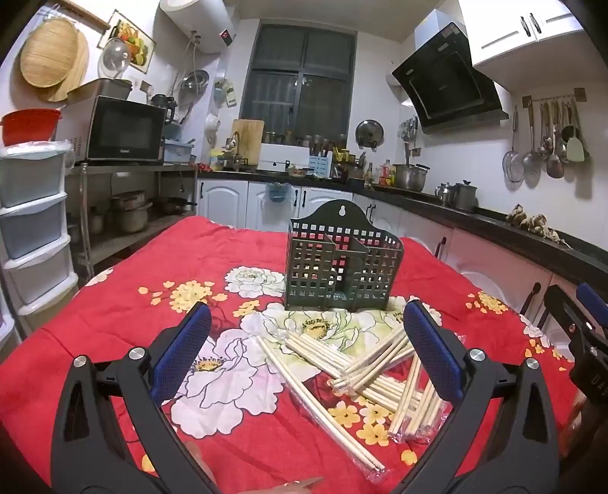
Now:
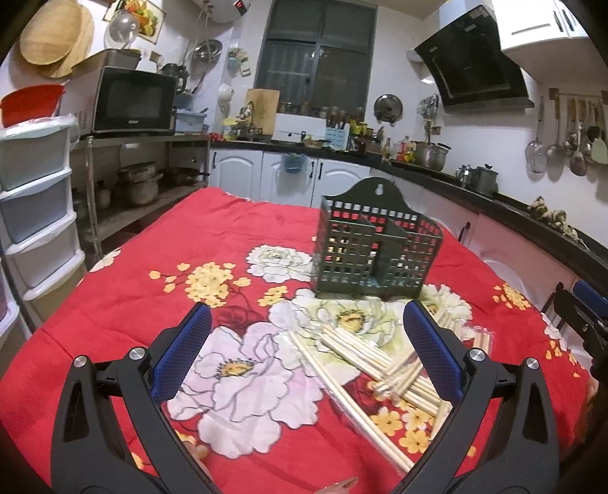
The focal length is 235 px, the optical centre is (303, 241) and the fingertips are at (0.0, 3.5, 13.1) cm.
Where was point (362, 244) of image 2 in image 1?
[325, 260]
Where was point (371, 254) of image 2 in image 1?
[338, 270]
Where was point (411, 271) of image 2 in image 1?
[375, 283]
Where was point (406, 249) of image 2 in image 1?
[370, 263]
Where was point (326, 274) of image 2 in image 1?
[293, 289]
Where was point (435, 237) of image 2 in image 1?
[397, 250]
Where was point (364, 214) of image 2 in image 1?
[330, 234]
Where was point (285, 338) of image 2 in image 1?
[253, 342]
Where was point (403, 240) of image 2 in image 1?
[363, 254]
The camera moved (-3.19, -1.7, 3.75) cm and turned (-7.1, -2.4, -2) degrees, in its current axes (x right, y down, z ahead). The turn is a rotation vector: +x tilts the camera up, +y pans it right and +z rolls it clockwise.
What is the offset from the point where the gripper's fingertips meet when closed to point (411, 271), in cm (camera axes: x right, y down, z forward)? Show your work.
In image 1: (375, 283)
Lens distortion: too large to triangulate
Depth ≈ 31.6 cm
Right of the camera ≈ 15.8 cm
Down from the camera ≈ 4.3 cm
From the fingertips = (right, down, depth) − fingertips = (15.8, 4.3, 31.6) − (0.0, 3.5, 13.1) = (15.8, 0.8, 18.5) cm
Between the fingers? no
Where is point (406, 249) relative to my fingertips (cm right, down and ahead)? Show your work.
In image 1: (370, 263)
Lens distortion: too large to triangulate
Depth ≈ 30.1 cm
Right of the camera ≈ 14.2 cm
Down from the camera ≈ 1.0 cm
From the fingertips = (right, down, depth) − fingertips = (14.2, 1.0, 30.1) − (0.0, 3.5, 13.1) = (14.2, -2.5, 17.0) cm
Between the fingers? no
